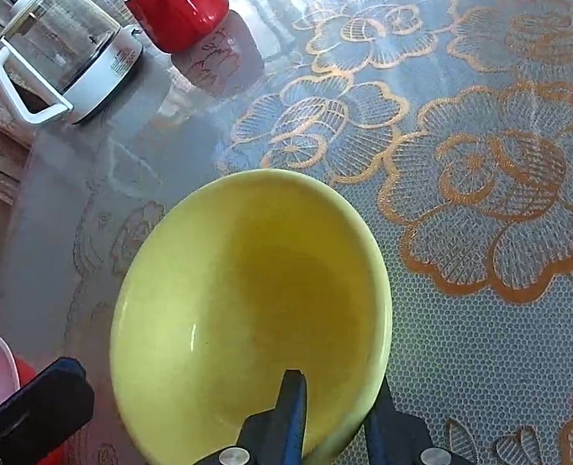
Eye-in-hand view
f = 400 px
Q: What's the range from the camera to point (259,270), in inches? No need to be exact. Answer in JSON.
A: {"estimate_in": 6}
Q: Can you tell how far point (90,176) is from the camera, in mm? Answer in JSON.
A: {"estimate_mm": 341}
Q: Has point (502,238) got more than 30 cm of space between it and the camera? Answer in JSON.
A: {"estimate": false}
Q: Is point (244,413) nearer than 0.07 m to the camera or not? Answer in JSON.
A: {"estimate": false}
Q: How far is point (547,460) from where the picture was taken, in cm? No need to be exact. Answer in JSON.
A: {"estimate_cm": 9}
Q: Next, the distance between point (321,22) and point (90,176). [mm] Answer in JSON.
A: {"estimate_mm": 245}
